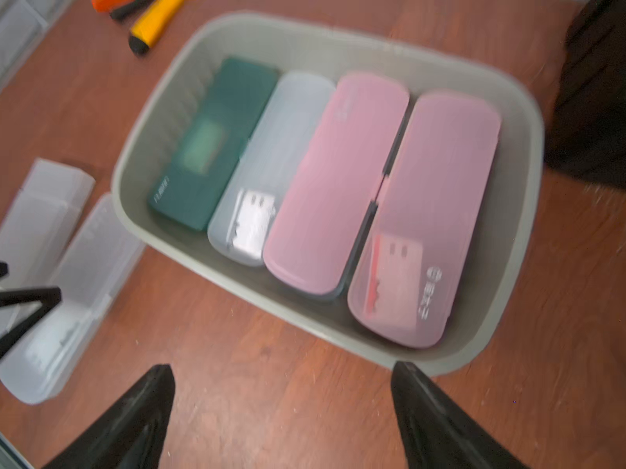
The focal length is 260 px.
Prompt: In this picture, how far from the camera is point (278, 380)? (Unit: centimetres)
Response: 25.3cm

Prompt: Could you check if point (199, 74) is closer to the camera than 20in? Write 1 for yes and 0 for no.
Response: 1

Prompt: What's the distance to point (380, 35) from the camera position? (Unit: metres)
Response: 0.352m

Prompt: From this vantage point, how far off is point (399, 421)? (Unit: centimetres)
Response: 10.0cm

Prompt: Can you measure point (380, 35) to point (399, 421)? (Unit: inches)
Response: 15.8in

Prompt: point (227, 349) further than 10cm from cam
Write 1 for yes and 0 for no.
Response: 1

